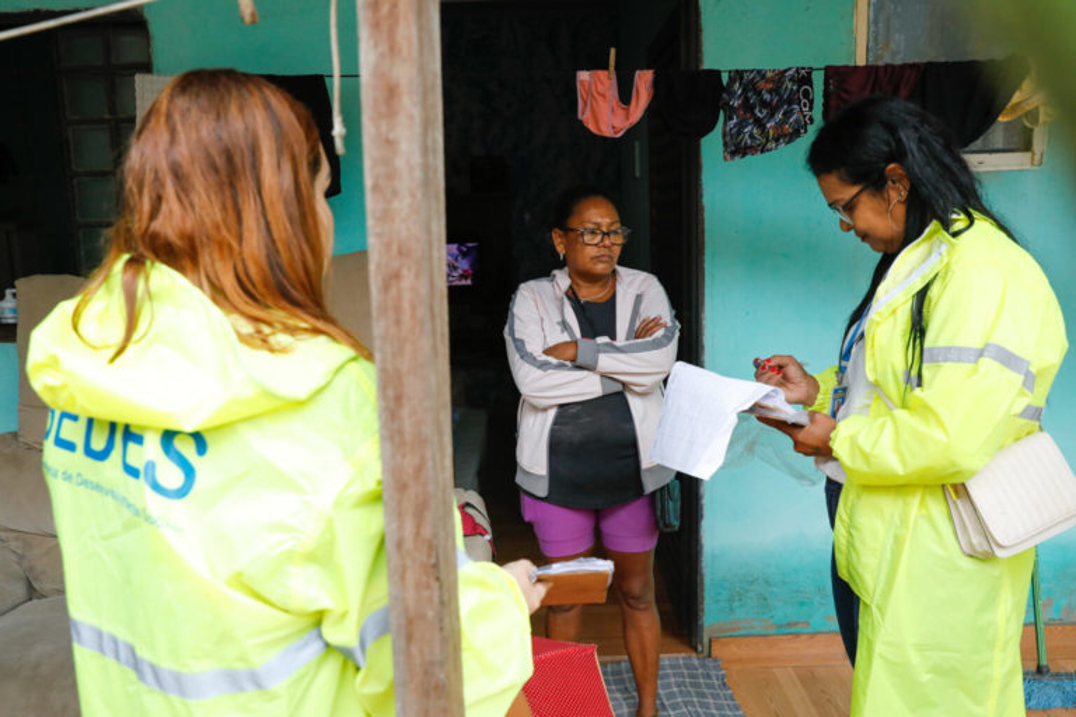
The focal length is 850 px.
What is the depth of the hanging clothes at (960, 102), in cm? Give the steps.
Edge pixels: (1018, 59), (947, 133)
Real size ~ 28.9 cm
Apparent size = sqrt((1018 - 947)**2 + (133 - 59)**2) = 103 px
Distance from the camera = focal length * real size / apparent size = 850 * 28.9 / 103 = 238.5 cm
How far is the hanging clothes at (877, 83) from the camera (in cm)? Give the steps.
Edge pixels: (822, 93), (915, 89)
Real size ~ 26.7 cm
Apparent size = sqrt((915 - 822)**2 + (93 - 89)**2) = 93 px
Distance from the camera = focal length * real size / apparent size = 850 * 26.7 / 93 = 244.0 cm
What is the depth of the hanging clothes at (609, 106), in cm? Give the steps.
Edge pixels: (576, 97), (652, 97)
Real size ~ 22.0 cm
Apparent size = 652 - 576 = 76 px
Distance from the camera = focal length * real size / apparent size = 850 * 22.0 / 76 = 246.1 cm
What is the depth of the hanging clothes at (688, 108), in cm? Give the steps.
Edge pixels: (651, 104), (721, 104)
Real size ~ 20.1 cm
Apparent size = 721 - 651 = 70 px
Distance from the camera = focal length * real size / apparent size = 850 * 20.1 / 70 = 244.1 cm
